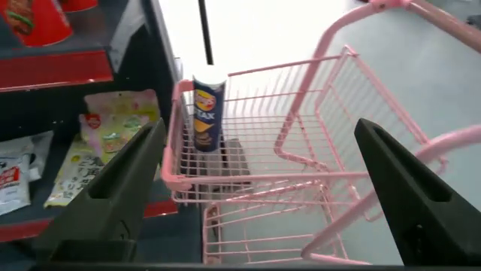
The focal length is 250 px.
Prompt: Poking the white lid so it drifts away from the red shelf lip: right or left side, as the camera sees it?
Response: Left.

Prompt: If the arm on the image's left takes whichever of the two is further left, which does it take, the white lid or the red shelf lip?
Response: The red shelf lip.

